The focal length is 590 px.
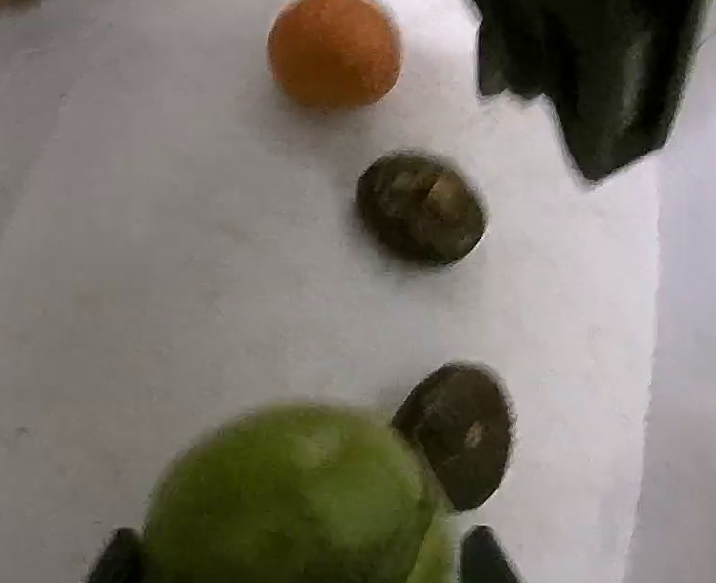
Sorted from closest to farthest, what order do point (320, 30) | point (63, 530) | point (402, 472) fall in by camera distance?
point (402, 472)
point (63, 530)
point (320, 30)

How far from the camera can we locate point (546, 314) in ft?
0.737

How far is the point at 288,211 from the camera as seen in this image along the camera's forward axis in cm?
21.1

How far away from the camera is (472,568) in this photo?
93mm

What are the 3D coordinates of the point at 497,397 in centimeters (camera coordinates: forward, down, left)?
(18.1, 3.2, -4.4)

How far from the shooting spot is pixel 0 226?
0.176 meters

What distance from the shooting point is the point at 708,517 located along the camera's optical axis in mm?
151

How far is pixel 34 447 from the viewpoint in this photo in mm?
164

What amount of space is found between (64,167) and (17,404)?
88 mm

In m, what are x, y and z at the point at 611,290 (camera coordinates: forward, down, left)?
(0.237, -0.004, -0.109)

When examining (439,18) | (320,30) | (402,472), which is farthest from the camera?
(439,18)

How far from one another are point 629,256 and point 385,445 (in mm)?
200

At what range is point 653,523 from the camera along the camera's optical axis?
0.572 ft

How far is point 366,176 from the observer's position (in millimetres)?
205

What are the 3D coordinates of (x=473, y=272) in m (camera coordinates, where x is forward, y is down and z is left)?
(0.222, -0.008, -0.044)

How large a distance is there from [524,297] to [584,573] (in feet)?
0.360

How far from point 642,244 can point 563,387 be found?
8.5 centimetres

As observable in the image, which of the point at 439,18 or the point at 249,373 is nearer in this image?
the point at 249,373

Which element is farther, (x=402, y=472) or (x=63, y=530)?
(x=63, y=530)

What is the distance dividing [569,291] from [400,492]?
6.71 inches

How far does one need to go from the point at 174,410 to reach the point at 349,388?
0.058 m

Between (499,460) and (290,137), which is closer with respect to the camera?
(499,460)

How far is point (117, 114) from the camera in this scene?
8.17 inches
